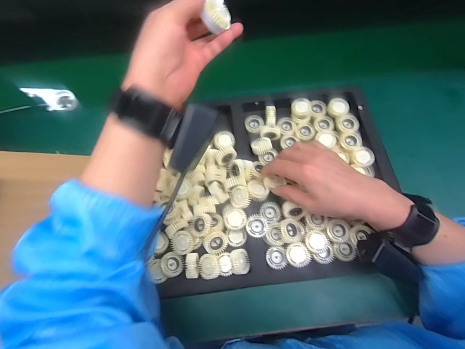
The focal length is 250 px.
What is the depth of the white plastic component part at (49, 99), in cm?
48.3
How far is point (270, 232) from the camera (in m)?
0.355
